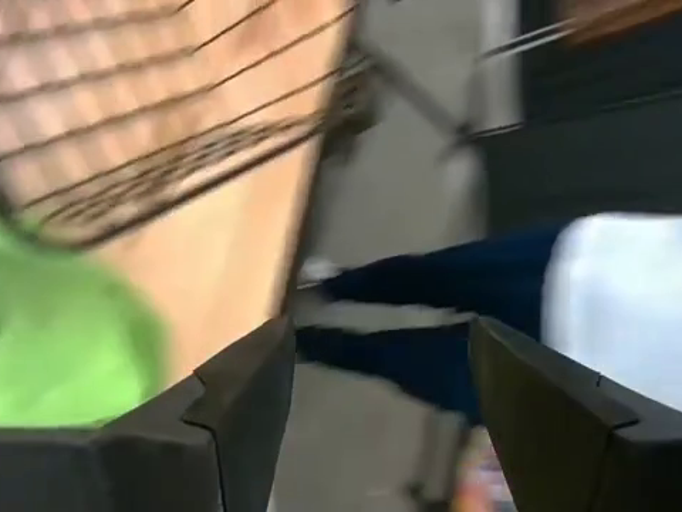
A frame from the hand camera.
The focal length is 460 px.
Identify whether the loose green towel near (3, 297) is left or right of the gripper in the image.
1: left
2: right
1

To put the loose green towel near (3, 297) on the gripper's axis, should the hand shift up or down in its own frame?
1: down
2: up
1

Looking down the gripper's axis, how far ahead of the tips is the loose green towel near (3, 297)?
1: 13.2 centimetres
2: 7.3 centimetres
1

